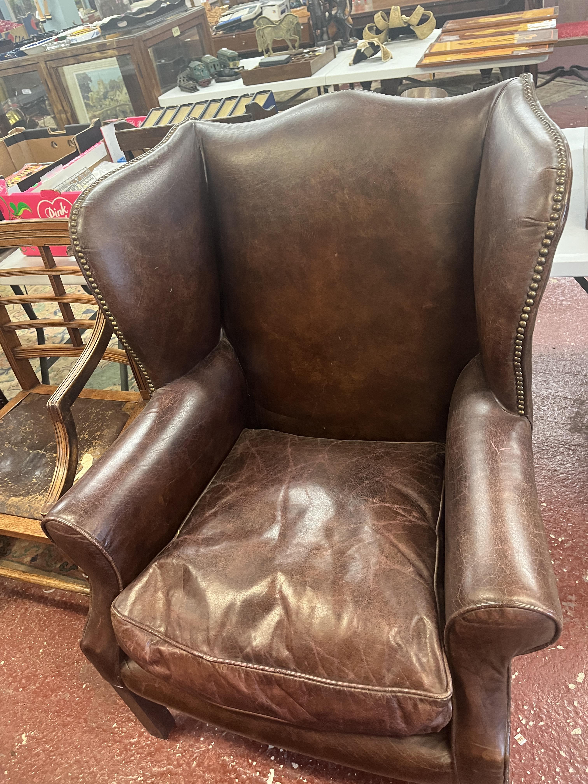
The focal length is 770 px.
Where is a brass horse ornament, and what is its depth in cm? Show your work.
Pixel: (277, 33)
Opposite edges: (255, 37), (301, 28)
Apparent size = sqrt((301 - 255)**2 + (37 - 28)**2) = 47 px
Actual size ~ 14.9 cm
Depth = focal length * actual size / apparent size = 770 * 14.9 / 47 = 244.1 cm
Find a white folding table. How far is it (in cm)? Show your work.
Pixel: (343, 70)
Opposite edges: (158, 99), (547, 55)
Apparent size = sqrt((547 - 158)**2 + (99 - 55)**2) = 391 px
Actual size ~ 121.4 cm
Depth = focal length * actual size / apparent size = 770 * 121.4 / 391 = 239.1 cm
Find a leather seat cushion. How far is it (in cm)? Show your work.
Pixel: (303, 588)
Opposite edges: (117, 637), (437, 550)
Apparent size = sqrt((437 - 117)**2 + (637 - 550)**2) = 332 px
Actual size ~ 54.4 cm
Depth = focal length * actual size / apparent size = 770 * 54.4 / 332 = 126.2 cm
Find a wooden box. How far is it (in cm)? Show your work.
Pixel: (288, 69)
Opposite edges: (243, 81), (334, 56)
Apparent size = sqrt((334 - 243)**2 + (81 - 56)**2) = 94 px
Actual size ~ 29.2 cm
Depth = focal length * actual size / apparent size = 770 * 29.2 / 94 = 239.2 cm
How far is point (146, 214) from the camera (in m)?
1.366
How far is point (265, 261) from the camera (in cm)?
143.8
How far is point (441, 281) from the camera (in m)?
1.356
